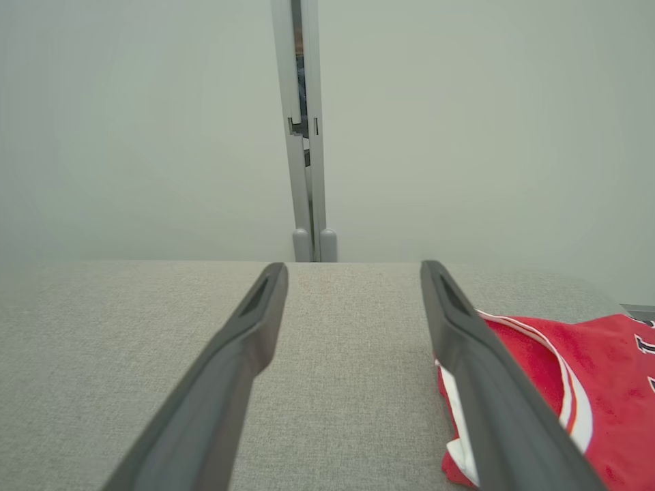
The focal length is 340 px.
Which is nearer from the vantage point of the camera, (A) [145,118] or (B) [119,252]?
(A) [145,118]

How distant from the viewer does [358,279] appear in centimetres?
43.8

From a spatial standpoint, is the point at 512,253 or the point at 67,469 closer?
the point at 67,469

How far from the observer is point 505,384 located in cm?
6.5

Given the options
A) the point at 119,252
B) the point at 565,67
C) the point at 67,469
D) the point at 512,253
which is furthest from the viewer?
the point at 119,252

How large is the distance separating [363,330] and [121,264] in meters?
0.388

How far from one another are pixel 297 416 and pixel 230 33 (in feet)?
2.208

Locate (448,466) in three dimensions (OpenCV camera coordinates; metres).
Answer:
(0.083, 0.153, 0.225)

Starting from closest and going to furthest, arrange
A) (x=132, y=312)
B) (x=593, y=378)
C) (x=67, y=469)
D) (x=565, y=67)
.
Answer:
(x=593, y=378), (x=67, y=469), (x=132, y=312), (x=565, y=67)

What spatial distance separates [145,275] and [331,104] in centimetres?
47.3

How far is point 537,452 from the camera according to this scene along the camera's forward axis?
0.053 meters

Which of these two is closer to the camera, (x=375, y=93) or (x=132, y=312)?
(x=132, y=312)

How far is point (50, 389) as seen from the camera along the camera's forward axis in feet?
0.981

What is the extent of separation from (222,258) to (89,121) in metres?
0.427

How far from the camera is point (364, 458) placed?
24.0 cm

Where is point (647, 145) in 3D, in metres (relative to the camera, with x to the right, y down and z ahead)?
(0.646, -0.202, 0.627)

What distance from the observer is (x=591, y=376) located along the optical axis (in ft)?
0.692

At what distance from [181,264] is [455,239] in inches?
23.70

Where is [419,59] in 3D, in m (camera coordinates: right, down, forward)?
(0.174, -0.353, 0.622)

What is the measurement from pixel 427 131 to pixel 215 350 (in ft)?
2.301

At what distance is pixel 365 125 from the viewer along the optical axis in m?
0.695

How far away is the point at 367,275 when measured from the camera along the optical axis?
0.448 m

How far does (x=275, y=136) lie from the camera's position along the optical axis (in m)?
0.730
